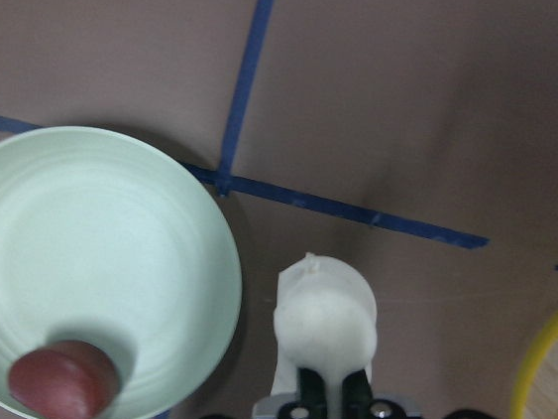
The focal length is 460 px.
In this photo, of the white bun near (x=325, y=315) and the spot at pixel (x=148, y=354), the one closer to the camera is the white bun near (x=325, y=315).
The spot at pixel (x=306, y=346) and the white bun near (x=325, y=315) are 1.2 centimetres apart.
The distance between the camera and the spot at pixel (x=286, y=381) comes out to 15.4 centimetres.
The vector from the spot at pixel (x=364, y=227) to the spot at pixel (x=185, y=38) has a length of 16.5 centimetres.
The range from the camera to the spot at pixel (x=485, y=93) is 28.5 centimetres.
